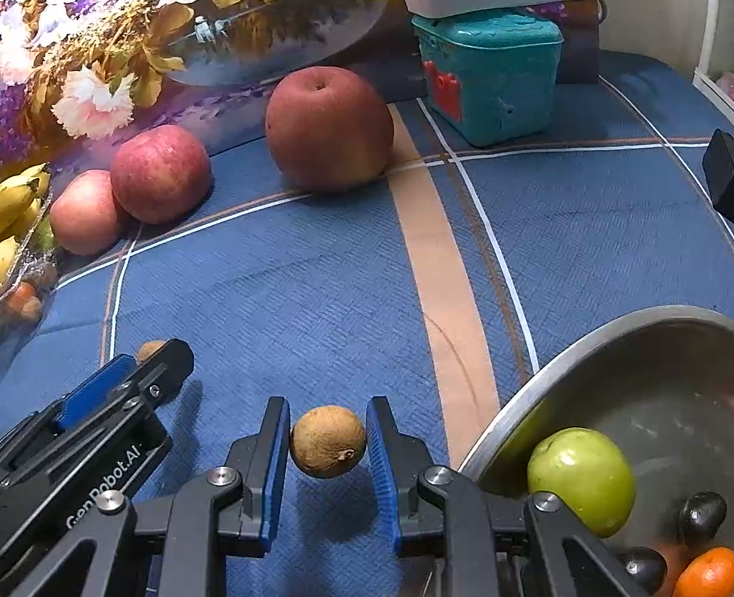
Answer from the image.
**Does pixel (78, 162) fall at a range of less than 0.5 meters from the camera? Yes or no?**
yes

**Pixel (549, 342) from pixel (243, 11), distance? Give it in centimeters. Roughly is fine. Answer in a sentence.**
The 3D distance between pixel (549, 342) and pixel (243, 11) comes to 28 centimeters.

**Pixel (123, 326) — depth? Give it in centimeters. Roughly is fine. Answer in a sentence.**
The range from the camera to pixel (123, 326) is 20 centimeters.

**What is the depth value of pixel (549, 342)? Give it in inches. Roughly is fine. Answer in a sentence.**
Pixel (549, 342) lies at roughly 6 inches from the camera.

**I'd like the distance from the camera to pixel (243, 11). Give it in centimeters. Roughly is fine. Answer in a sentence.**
Seen from the camera, pixel (243, 11) lies at a depth of 19 centimeters.

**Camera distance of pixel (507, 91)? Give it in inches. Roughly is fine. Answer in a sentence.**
From the lens, pixel (507, 91) is about 7 inches away.

